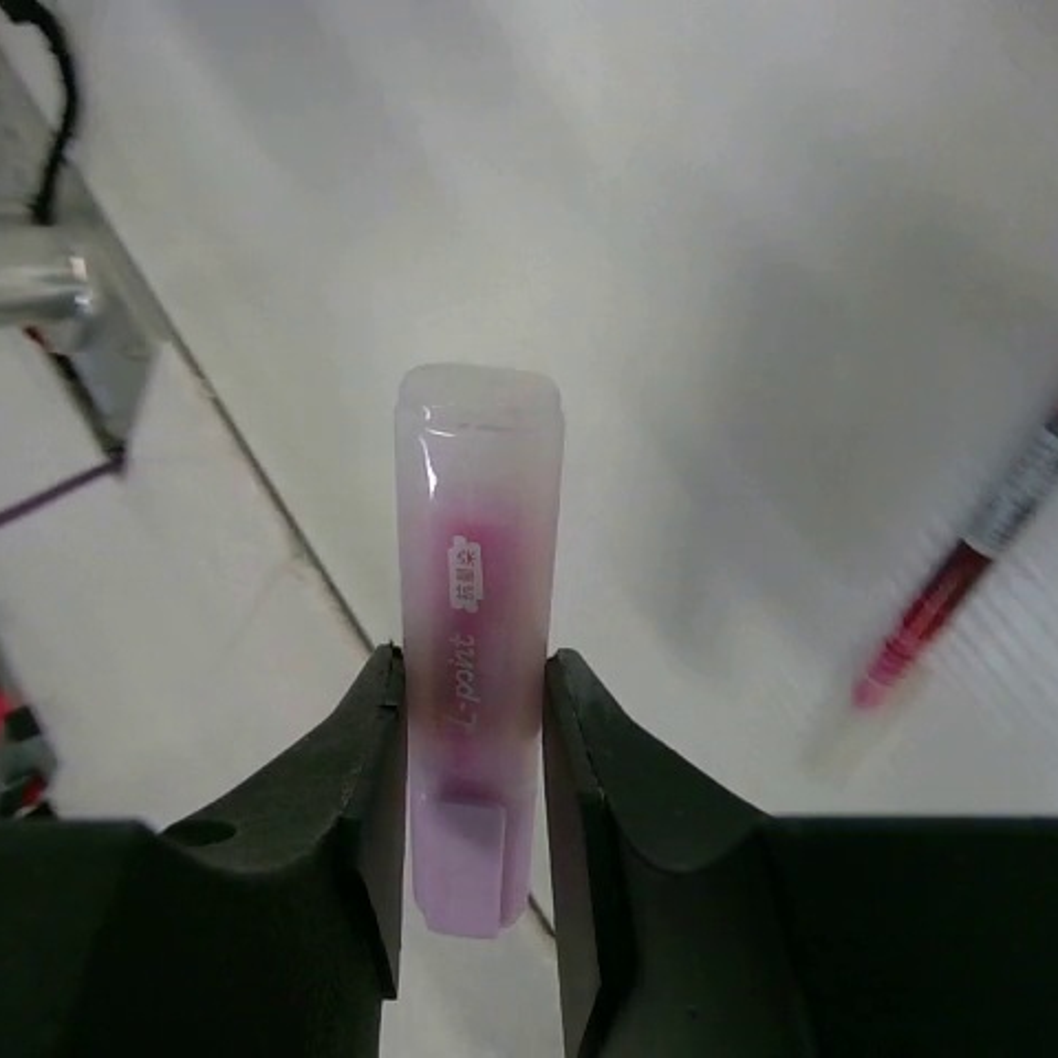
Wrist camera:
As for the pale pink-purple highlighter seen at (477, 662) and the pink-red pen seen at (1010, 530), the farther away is the pink-red pen.
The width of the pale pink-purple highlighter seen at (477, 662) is 2 centimetres.
